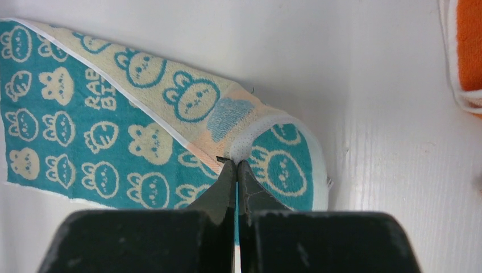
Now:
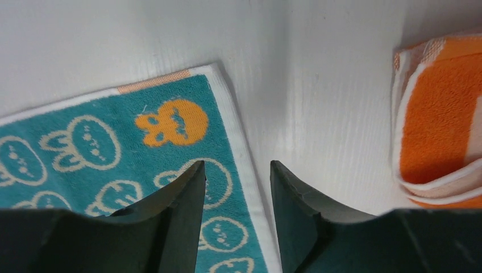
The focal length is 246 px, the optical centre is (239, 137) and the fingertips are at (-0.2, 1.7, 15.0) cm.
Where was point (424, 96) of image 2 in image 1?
out of view
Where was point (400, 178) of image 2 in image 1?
[461, 91]
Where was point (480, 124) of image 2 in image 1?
out of view
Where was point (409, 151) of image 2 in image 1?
[468, 59]
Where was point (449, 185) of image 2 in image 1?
out of view
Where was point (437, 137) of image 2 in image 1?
out of view
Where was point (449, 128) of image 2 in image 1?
out of view
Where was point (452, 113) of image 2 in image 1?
out of view
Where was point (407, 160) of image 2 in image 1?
[467, 70]
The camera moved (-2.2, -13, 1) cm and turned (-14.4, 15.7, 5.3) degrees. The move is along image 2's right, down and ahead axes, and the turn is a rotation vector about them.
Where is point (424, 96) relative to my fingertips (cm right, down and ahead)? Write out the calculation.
Same point in image 1: out of view, so can't triangulate
Depth by eye ≈ 17.0 cm
Right of the camera = (x − centre x) × depth / focal length = (424 − 239) × 17.0 / 246 = 12.8 cm
Down from the camera = (y − centre y) × depth / focal length = (96 − 137) × 17.0 / 246 = -2.8 cm
From the fingertips = (right, down, depth) − fingertips = (12.8, -2.8, 17.0) − (-0.2, 1.7, 15.0) = (13.0, -4.5, 2.0) cm
Is that point where the fingertips would close? no
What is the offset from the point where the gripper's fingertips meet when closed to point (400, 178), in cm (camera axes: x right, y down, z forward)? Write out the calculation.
Same point in image 1: (461, 91)
Lens distortion: small
Without the rotation = (461, 91) rotated by (14.4, -15.7, -5.3) degrees = (366, 21)
Disparity in y = 21 − 178 = -157 px
Pixels from centre = 21 − 137 = -116 px
Depth = (focal length × move down − pixels from centre × move ahead) / disparity = (246 × (-13) − (-116) × 1) / (-157) = (-3198 − (-116)) / (-157) = -3082 / (-157) = 19.6 cm
Right of the camera = (x − centre x) × depth / focal length = (400 − 239) × 19.6 / 246 = 12.8 cm
Down from the camera = (y − centre y) × depth / focal length = (178 − 137) × 19.6 / 246 = 3.3 cm
From the fingertips = (right, down, depth) − fingertips = (12.8, 3.3, 19.6) − (-0.2, 1.7, 15.0) = (13.0, 1.6, 4.6) cm
Is that point where the fingertips would close? no
